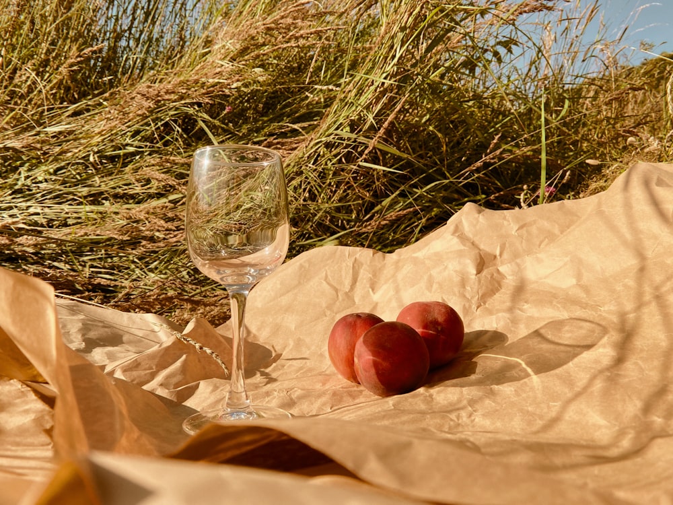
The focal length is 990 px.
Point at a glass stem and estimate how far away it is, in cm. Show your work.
Pixel: (237, 357)
Opposite edges: (237, 411), (239, 288)
Apparent size = sqrt((239 - 237)^2 + (411 - 288)^2) = 123 px
Physical size ≈ 9.0 cm
Distance from the camera = focal length * physical size / apparent size = 990 * 9.0 / 123 = 72.4 cm
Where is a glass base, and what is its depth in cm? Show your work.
Pixel: (231, 417)
Opposite edges: (182, 423), (289, 412)
Apparent size = sqrt((289 - 182)^2 + (423 - 412)^2) = 108 px
Physical size ≈ 7.7 cm
Distance from the camera = focal length * physical size / apparent size = 990 * 7.7 / 108 = 70.6 cm
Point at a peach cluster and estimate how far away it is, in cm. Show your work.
Pixel: (396, 346)
Opposite edges: (331, 361), (463, 331)
Apparent size = sqrt((463 - 331)^2 + (361 - 331)^2) = 135 px
Physical size ≈ 10.5 cm
Distance from the camera = focal length * physical size / apparent size = 990 * 10.5 / 135 = 77.0 cm
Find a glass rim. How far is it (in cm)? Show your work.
Pixel: (238, 148)
Opposite edges: (194, 151), (281, 158)
Apparent size = sqrt((281 - 194)^2 + (158 - 151)^2) = 87 px
Physical size ≈ 6.6 cm
Distance from the camera = focal length * physical size / apparent size = 990 * 6.6 / 87 = 75.1 cm
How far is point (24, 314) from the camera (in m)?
0.608
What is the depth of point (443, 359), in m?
0.793
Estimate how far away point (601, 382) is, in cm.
68.7
